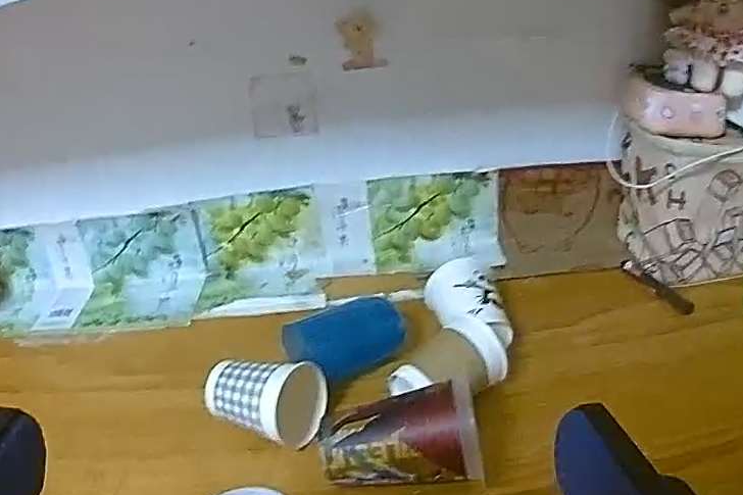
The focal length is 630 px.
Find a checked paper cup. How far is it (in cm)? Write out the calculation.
Pixel: (268, 401)
Endpoints: (251, 431), (280, 362)
Apparent span = sqrt((280 - 251)**2 + (431 - 362)**2) = 75 px
Physical span ~ 6.0 cm
Depth = focal length * physical span / apparent span = 630 * 6.0 / 75 = 50.4 cm
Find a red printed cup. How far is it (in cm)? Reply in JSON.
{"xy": [406, 437], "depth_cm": 40.9}
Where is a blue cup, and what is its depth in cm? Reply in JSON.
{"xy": [345, 338], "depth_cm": 54.7}
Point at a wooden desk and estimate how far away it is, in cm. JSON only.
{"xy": [90, 430], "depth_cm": 54.0}
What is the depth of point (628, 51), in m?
0.633
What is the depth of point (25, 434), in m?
0.100
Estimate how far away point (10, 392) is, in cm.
60.4
